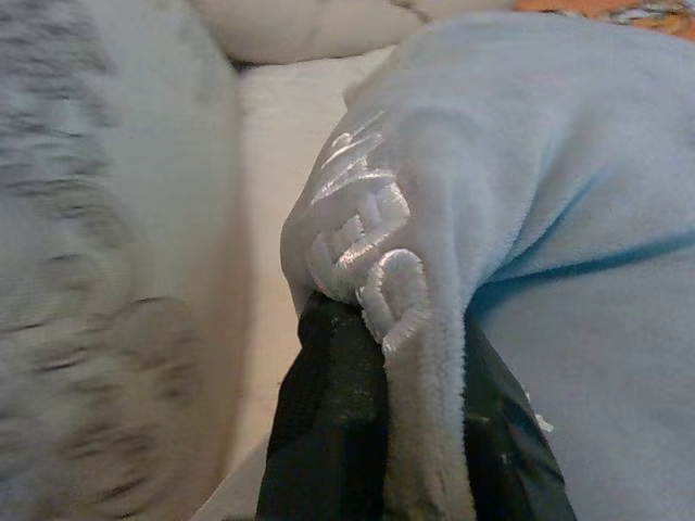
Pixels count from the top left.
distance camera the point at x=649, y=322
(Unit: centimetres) Estimated at 9.4 cm.
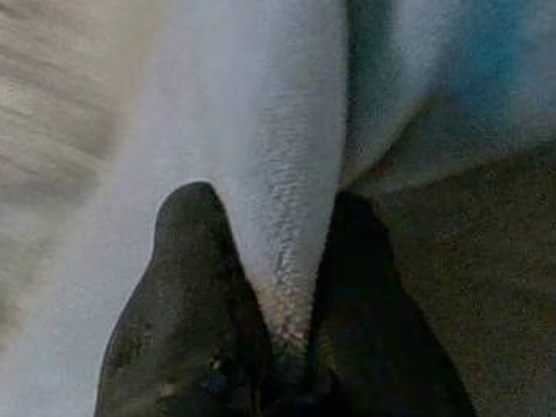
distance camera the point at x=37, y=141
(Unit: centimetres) Estimated at 63.7 cm.
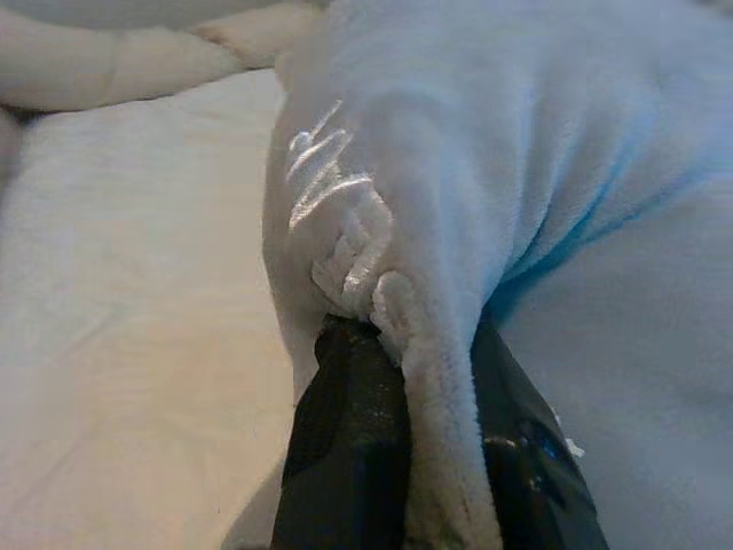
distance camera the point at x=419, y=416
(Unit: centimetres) Estimated at 6.0 cm.
